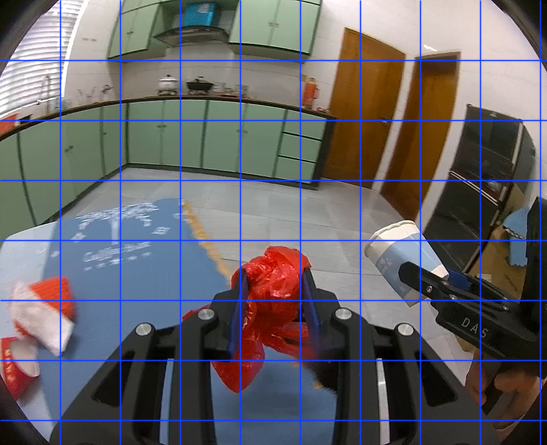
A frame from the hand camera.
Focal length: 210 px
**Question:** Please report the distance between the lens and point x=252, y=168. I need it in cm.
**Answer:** 198

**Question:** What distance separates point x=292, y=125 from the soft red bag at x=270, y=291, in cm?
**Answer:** 190

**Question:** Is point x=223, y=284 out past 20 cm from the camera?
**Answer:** yes

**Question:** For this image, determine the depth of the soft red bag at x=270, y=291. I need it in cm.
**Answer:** 11

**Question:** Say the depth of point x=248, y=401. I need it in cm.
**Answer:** 15

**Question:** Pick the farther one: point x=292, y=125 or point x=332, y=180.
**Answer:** point x=332, y=180

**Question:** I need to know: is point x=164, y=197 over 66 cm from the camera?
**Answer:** yes

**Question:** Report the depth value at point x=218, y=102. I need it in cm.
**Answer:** 162

